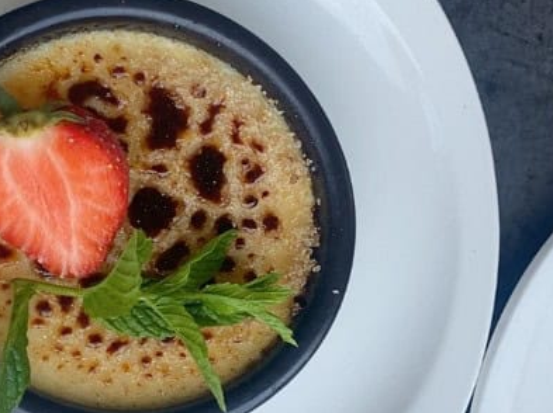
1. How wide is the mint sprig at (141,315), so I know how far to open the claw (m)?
For the mint sprig at (141,315), the width is 0.050m.
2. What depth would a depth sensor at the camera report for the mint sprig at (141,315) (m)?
The estimated depth of the mint sprig at (141,315) from the camera is 0.404m.
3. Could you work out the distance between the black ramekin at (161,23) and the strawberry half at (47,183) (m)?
As the crow flies, the black ramekin at (161,23) to the strawberry half at (47,183) is 0.052m.
